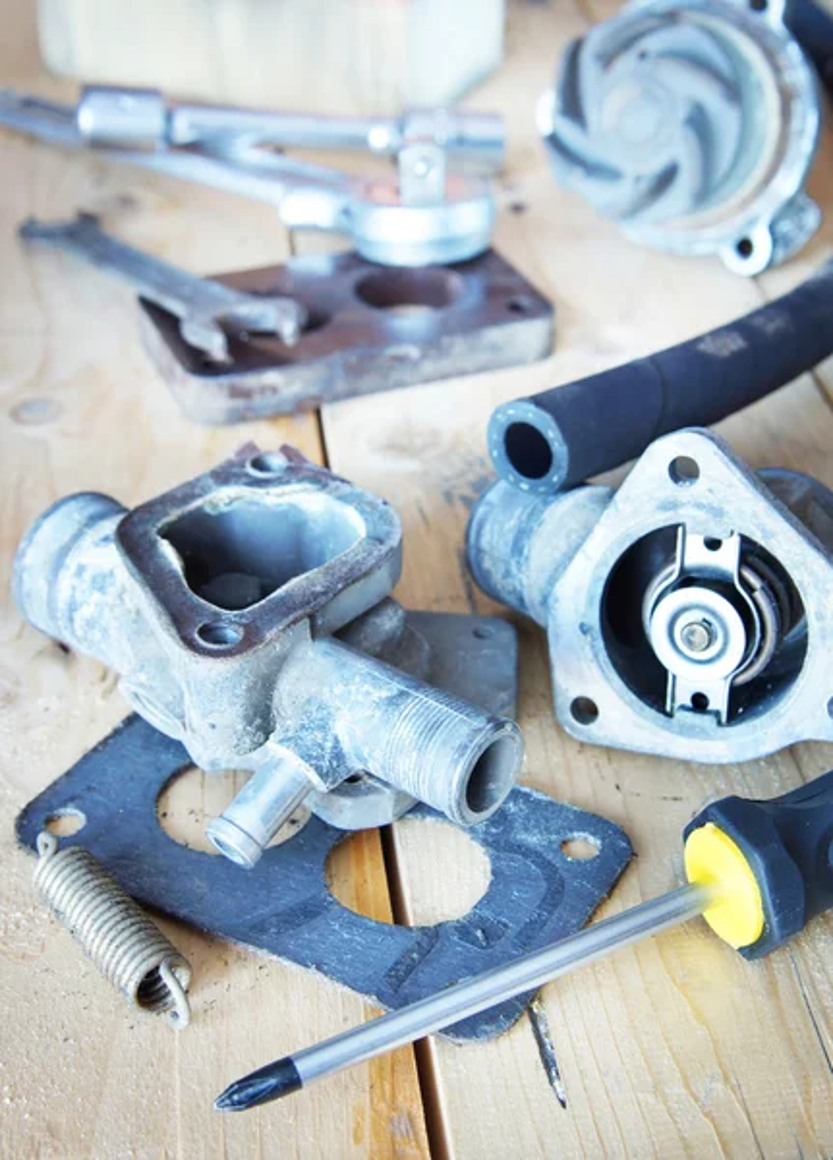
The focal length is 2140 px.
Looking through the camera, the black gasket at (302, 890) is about forty-two centimetres away.
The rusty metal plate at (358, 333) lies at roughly fifty-nine centimetres from the camera.
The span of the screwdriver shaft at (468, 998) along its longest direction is ten centimetres.
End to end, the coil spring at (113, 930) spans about four centimetres.
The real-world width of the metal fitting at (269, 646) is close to six centimetres.
